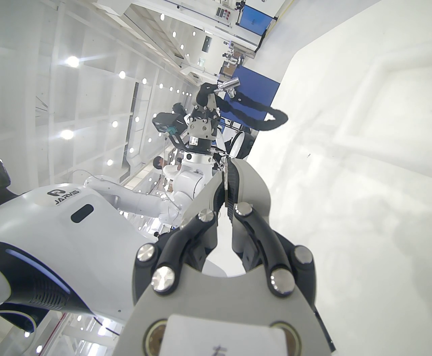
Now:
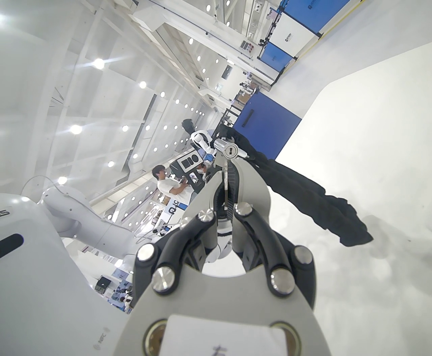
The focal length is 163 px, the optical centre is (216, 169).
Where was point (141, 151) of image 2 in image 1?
[136, 144]
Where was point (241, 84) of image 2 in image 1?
[224, 55]
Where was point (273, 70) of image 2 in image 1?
[255, 35]
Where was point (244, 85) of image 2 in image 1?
[227, 55]
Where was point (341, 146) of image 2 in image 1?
[304, 105]
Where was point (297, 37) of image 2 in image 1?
out of view
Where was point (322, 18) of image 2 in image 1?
out of view
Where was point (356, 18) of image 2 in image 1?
out of view
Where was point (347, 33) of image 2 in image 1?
out of view
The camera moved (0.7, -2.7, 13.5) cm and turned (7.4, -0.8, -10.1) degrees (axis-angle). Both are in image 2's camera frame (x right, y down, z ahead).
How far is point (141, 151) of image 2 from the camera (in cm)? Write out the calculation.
Match in image 1: (136, 144)
Lens distortion: small
With the camera's turn undone = (136, 144) rotated by (-7.4, 0.8, 10.1) degrees = (144, 152)
Shift in x = 144 − 141 = 3 px, too small to triangulate
Depth by eye ≈ 551.9 cm
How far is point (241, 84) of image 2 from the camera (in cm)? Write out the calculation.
Match in image 1: (224, 55)
Lens distortion: small
With the camera's turn undone = (224, 55) rotated by (-7.4, 0.8, 10.1) degrees = (242, 87)
Shift in y = 87 − 84 = 3 px, too small to triangulate
Depth by eye ≈ 561.4 cm
